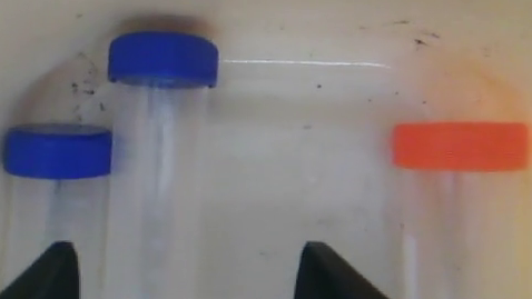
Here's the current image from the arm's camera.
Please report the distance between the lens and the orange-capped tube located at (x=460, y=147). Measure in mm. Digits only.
160
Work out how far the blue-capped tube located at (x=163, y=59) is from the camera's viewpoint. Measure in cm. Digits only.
15.6
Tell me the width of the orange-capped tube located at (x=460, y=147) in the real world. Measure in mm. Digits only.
15
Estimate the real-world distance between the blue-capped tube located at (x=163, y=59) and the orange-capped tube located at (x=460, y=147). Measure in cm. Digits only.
9.0
